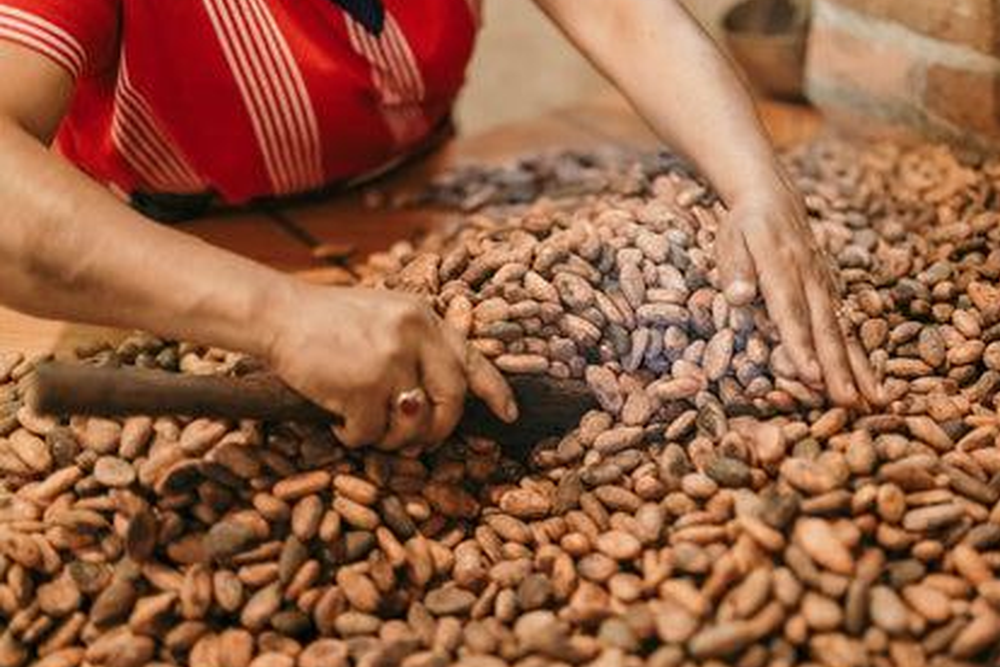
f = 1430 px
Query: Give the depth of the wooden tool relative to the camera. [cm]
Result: 98.6
